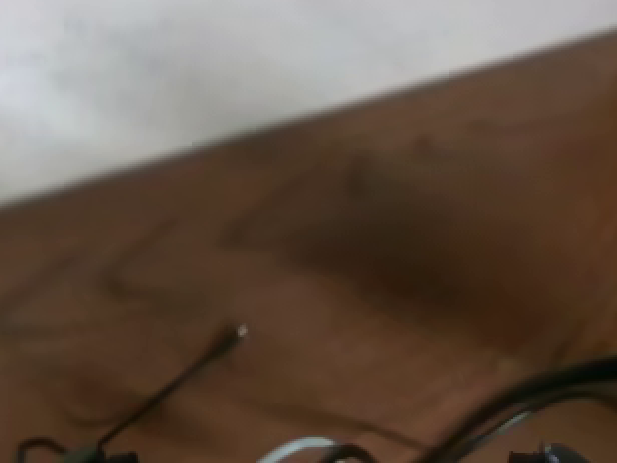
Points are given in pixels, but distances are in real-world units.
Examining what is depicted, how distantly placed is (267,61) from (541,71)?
1.228ft

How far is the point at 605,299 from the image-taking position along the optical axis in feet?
1.95

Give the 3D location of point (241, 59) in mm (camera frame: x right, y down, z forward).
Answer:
(-56, -144, 552)

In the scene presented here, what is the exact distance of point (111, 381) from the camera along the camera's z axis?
1.555 ft

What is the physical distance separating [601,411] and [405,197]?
0.26 meters

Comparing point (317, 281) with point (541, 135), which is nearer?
point (317, 281)

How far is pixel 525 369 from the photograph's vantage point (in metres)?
0.54

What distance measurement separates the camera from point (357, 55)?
0.62 metres

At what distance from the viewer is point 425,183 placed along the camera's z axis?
2.096ft

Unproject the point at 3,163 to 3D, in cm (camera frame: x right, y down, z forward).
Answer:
(-23.6, -5.2, 50.9)

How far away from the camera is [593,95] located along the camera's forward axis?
76.4 cm

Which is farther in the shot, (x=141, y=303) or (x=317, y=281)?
(x=317, y=281)

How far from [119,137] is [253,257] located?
15.0 centimetres

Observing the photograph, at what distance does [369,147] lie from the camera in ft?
2.14

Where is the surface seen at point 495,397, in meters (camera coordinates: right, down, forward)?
(0.151, 0.134, 0.518)

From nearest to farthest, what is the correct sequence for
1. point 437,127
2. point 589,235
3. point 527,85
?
point 589,235 < point 437,127 < point 527,85

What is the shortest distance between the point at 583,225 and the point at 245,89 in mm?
357

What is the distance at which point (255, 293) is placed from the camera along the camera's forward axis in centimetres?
53.6

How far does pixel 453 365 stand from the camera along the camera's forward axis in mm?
528

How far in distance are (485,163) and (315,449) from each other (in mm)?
351

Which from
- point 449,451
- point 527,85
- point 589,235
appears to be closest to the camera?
point 449,451

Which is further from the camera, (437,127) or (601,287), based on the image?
(437,127)

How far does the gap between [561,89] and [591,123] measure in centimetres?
5.6
